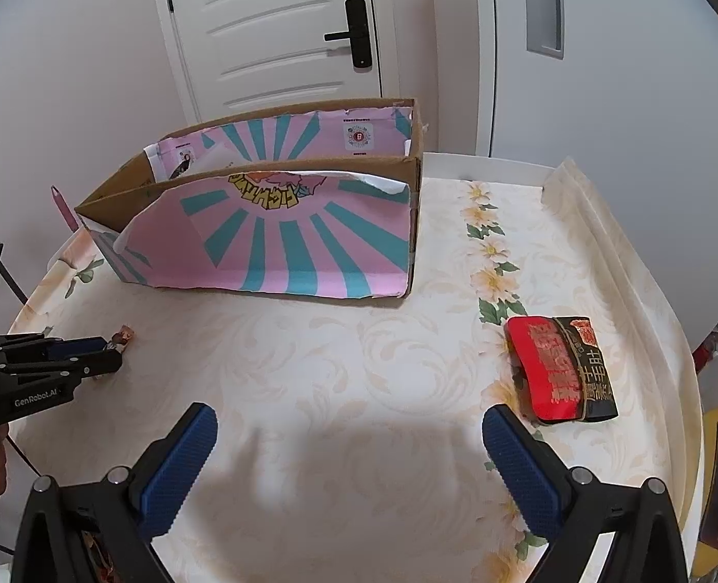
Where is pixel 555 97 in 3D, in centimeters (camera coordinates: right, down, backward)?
(22.6, -22.9, -25.9)

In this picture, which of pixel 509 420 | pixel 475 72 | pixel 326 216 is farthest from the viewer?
pixel 475 72

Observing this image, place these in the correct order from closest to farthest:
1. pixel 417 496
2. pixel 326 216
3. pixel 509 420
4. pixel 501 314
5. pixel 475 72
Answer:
pixel 509 420 → pixel 417 496 → pixel 326 216 → pixel 501 314 → pixel 475 72

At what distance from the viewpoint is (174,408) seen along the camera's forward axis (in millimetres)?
168

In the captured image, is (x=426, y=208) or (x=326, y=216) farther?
(x=426, y=208)

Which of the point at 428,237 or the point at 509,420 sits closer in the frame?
the point at 509,420

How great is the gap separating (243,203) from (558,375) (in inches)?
8.32

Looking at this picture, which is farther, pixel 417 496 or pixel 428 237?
pixel 428 237

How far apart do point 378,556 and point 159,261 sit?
0.268 metres

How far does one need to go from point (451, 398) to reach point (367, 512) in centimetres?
7.7

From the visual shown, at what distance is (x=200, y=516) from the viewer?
119 mm

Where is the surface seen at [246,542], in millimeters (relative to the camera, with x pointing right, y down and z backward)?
(-55, 122, -111)

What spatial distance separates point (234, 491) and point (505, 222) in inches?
12.24

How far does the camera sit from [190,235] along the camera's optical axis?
20.6 centimetres

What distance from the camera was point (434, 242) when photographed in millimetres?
264

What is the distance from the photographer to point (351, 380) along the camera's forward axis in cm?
17.8

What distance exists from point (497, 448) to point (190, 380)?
18.5 cm

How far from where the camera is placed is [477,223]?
0.930 feet

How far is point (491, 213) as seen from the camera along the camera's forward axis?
29.5cm

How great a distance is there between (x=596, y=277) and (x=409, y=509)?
231 millimetres

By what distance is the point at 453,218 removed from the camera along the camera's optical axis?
29.1cm

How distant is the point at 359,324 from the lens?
0.681 ft

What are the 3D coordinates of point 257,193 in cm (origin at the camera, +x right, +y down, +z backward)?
(-6.0, -5.9, -17.6)
